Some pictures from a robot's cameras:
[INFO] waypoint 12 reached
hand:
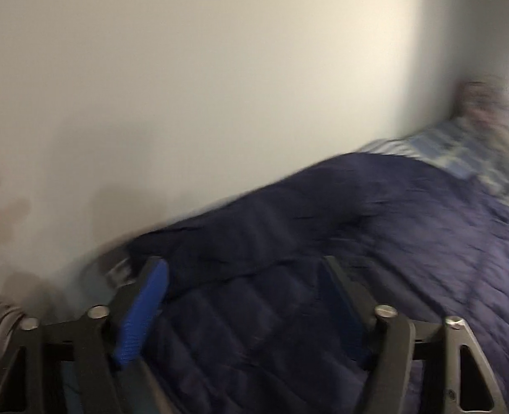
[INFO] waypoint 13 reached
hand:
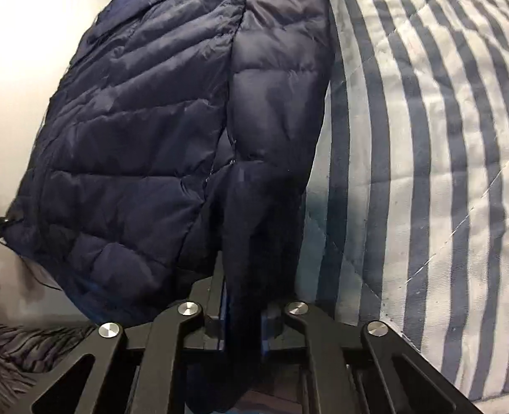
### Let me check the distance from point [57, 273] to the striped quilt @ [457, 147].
approximately 32.2 cm

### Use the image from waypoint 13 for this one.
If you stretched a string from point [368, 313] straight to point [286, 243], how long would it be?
approximately 4.7 cm

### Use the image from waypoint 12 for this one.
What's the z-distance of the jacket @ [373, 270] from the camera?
approximately 31.4 cm

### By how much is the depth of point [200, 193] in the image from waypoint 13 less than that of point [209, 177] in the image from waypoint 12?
32.2 cm

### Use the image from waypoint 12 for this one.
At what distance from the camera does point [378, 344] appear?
approximately 6.9 cm

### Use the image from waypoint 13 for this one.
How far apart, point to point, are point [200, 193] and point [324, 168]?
approximately 6.7 cm

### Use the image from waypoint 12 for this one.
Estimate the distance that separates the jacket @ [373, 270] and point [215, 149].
approximately 31.6 cm

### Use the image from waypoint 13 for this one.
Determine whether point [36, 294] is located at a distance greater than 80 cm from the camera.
no

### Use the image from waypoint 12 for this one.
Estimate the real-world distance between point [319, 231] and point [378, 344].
approximately 29.9 cm

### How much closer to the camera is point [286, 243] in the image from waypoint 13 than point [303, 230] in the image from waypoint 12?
26.5 cm

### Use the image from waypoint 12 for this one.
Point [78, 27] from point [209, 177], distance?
approximately 33.3 cm

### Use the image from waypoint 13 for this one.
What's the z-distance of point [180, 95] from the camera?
approximately 15.2 cm

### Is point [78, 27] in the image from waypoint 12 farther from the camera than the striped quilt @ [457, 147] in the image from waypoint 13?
yes

